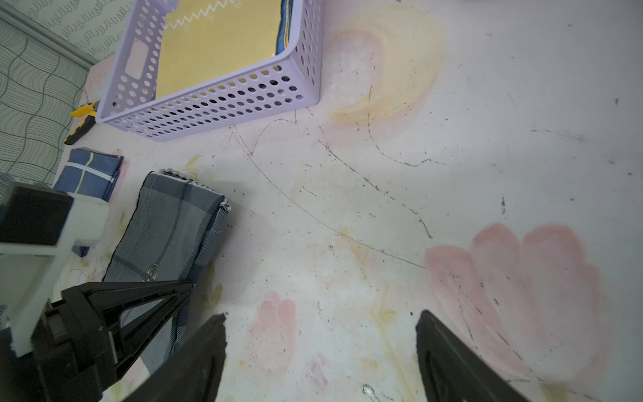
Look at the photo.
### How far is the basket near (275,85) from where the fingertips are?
22.4 cm.

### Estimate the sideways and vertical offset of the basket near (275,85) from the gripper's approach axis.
4.8 cm left / 8.0 cm up.

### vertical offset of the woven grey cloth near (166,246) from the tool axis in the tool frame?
8.1 cm down.

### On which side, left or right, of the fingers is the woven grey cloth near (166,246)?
Left.

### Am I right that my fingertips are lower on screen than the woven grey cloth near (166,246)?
Yes.

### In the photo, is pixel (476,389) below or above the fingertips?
Below.

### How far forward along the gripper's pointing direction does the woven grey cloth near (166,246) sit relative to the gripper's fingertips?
15.2 cm.

